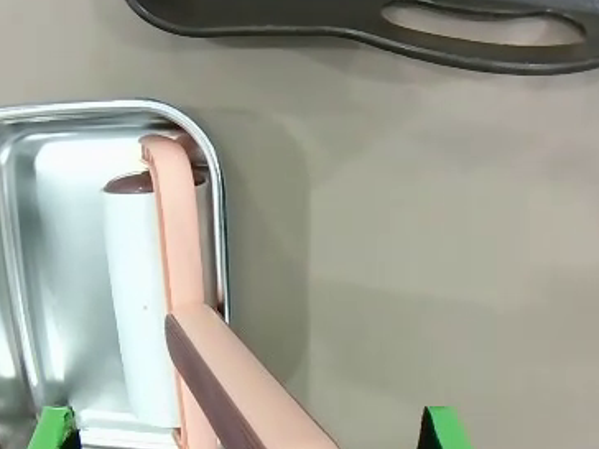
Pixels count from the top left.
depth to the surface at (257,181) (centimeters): 26
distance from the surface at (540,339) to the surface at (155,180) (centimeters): 19
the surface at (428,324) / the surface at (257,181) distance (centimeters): 10
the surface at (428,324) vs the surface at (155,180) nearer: surface at (155,180)
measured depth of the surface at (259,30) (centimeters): 22
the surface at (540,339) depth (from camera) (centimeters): 27
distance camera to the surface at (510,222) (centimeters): 26
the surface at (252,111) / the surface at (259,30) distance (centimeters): 4
